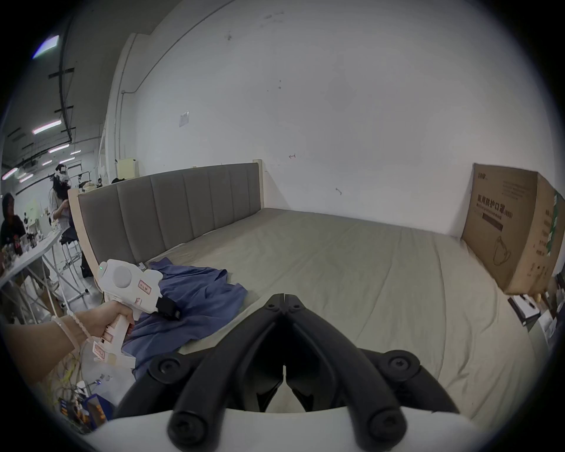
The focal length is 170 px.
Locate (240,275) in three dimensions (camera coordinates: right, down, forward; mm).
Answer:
(-132, 157, 511)

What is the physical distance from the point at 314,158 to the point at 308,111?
13.03 inches

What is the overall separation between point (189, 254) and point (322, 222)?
2.361ft

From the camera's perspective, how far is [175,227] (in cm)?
69.3

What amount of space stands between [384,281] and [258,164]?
1.099m

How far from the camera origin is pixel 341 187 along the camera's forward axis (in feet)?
3.365

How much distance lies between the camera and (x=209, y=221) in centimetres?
87.4

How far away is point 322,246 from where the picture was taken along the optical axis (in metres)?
0.687

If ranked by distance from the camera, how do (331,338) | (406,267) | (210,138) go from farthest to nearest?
(210,138) > (406,267) > (331,338)

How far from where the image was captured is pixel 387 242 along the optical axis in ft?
2.246

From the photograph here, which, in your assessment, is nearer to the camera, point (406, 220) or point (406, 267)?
point (406, 267)

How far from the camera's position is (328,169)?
1028mm

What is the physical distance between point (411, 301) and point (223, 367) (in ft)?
1.682

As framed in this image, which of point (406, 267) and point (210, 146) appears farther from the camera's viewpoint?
point (210, 146)

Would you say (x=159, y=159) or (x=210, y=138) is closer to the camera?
(x=210, y=138)

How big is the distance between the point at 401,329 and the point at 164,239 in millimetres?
915

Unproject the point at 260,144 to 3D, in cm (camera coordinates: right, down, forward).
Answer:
(-16.6, -63.5, 119.3)

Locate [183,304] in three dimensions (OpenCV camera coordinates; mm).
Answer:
(-257, 202, 355)

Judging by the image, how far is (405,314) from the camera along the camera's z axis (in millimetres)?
312

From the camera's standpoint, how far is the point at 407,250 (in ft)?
1.983

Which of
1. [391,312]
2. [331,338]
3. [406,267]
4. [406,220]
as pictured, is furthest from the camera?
[406,220]

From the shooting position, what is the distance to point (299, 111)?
97.2cm

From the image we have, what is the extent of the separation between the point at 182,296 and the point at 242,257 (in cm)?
27.6
